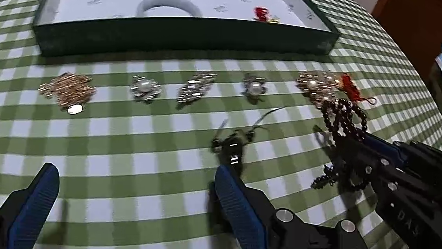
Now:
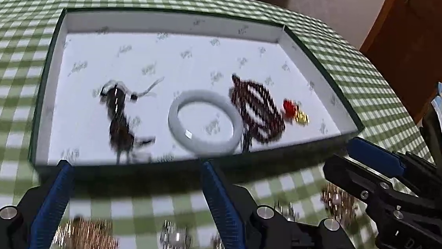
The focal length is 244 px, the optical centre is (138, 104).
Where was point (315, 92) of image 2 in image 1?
[293, 12]
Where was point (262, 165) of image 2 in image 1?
[232, 51]
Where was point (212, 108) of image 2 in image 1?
[188, 11]
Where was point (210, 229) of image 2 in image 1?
[178, 86]
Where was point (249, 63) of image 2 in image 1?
out of view
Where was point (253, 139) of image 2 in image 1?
hidden
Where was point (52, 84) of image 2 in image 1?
out of view
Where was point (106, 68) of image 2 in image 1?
out of view
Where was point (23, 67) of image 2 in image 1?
out of view
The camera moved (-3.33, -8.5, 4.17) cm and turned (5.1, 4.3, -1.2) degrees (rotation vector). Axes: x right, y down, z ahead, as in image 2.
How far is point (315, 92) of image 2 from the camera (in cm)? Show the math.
Match in image 1: (293, 12)
Lens distortion: too large to triangulate
Depth by eye ≈ 26.6 cm
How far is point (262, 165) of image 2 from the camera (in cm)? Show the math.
Match in image 1: (232, 51)
Lens distortion: too large to triangulate
Depth by eye ≈ 18.7 cm
